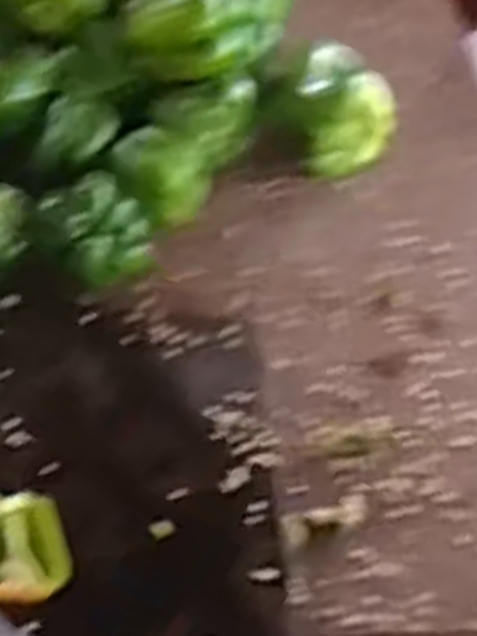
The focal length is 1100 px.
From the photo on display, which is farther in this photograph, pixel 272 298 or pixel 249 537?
pixel 272 298

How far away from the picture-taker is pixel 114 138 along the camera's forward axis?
2.502 ft

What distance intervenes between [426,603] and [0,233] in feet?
1.116

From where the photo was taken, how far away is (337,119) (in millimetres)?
781

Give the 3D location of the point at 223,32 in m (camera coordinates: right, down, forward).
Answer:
(-0.010, -0.196, 0.751)

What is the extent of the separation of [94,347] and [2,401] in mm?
68

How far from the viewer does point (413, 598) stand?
2.149 feet

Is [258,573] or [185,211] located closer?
[258,573]

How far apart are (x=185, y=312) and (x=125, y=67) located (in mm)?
191

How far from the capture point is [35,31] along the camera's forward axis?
2.569 feet

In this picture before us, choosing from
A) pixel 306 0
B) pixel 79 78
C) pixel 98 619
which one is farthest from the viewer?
pixel 306 0

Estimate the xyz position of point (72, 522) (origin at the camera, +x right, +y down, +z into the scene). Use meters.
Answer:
(-0.094, 0.115, 0.625)

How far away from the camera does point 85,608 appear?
607 mm

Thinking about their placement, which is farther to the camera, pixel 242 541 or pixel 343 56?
pixel 343 56

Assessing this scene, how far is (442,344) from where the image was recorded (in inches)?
29.57

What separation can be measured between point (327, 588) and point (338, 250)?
24.9 cm

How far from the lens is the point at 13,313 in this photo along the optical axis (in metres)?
0.708

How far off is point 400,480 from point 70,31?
39.2 cm

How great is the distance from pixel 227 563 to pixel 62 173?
0.939ft

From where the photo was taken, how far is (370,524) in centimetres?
67.1

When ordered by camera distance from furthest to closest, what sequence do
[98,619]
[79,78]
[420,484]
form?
[79,78] → [420,484] → [98,619]

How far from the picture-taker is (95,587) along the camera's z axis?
0.615 meters

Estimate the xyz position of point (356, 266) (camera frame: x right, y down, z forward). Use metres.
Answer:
(0.081, -0.036, 0.783)
